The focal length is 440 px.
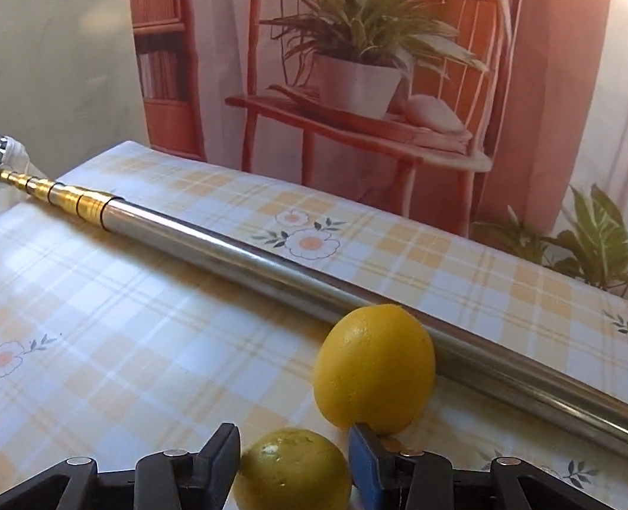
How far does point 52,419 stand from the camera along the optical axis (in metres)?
0.198

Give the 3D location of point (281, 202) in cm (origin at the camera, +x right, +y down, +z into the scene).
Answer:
(-2.8, -4.6, 38.5)

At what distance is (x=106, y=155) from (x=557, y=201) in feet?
1.940

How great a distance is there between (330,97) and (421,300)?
473mm

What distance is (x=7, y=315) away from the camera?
0.262 metres

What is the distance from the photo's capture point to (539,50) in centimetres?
45.5

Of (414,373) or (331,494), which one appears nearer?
(331,494)

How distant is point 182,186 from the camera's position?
0.410 meters

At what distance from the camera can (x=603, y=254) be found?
520mm

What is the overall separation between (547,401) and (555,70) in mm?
444

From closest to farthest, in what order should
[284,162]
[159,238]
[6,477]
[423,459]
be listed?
[423,459] → [6,477] → [159,238] → [284,162]

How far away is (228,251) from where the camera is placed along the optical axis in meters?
0.277

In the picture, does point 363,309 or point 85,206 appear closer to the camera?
point 363,309

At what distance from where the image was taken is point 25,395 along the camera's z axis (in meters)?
0.209

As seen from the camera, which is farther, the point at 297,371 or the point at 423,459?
the point at 297,371

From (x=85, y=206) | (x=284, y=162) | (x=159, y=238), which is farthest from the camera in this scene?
(x=284, y=162)

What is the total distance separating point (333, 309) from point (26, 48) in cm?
120.3

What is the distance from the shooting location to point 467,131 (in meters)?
0.572

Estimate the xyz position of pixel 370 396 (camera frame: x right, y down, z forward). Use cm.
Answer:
(2.3, 5.7, 17.3)

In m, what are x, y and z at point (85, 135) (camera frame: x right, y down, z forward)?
(-0.631, -0.360, 1.099)

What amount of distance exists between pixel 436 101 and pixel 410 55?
0.074 meters

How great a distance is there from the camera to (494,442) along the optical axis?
7.68 inches

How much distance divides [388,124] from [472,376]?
49.3cm
